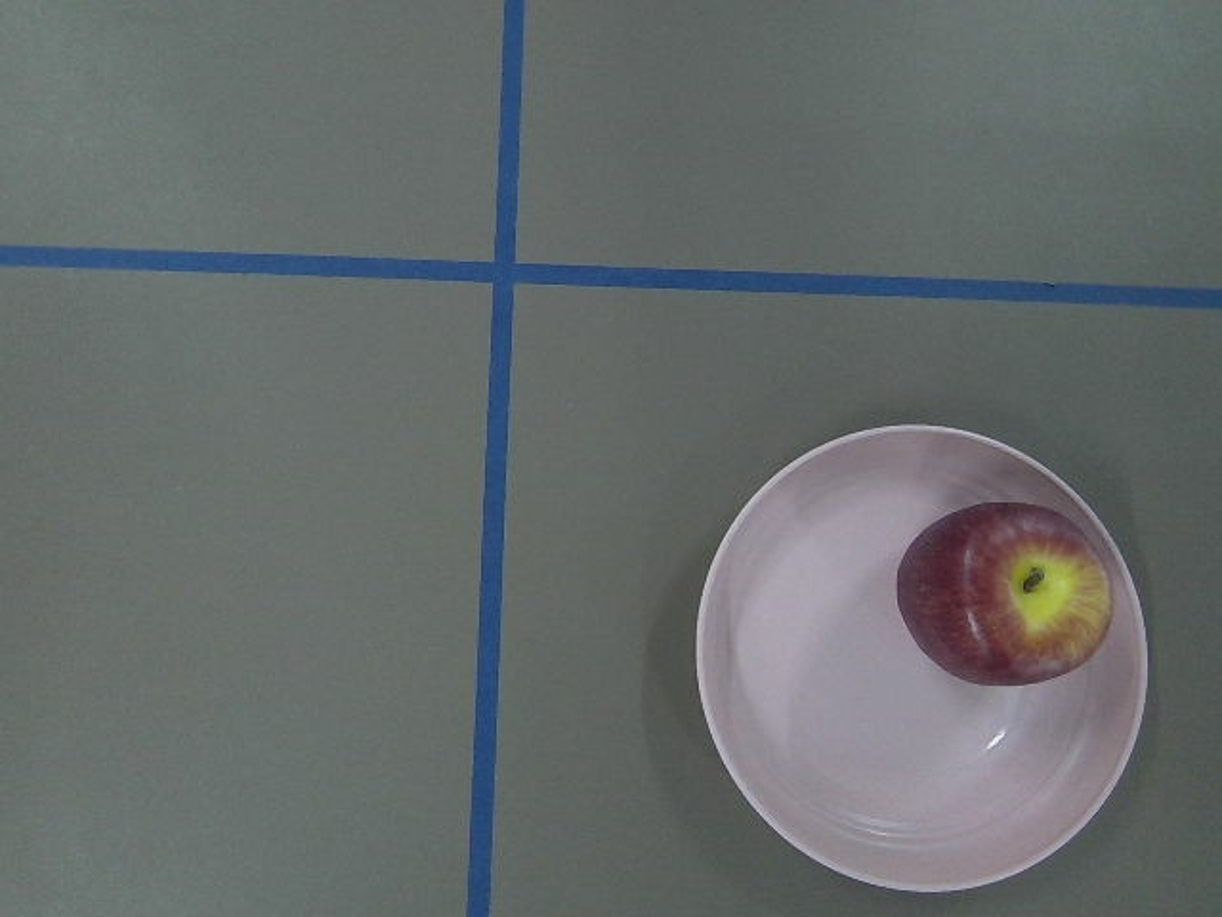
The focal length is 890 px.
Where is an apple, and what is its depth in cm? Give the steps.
Pixel: (1003, 597)
Edge pixels: (1003, 503), (1003, 684)
Size in pixels = 684 - 503 = 181 px
True size ≈ 7.2 cm
Depth = focal length · true size / size in pixels = 890 · 7.2 / 181 = 35.4 cm
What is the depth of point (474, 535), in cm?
41.6
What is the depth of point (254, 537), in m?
0.41
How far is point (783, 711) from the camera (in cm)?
40.5
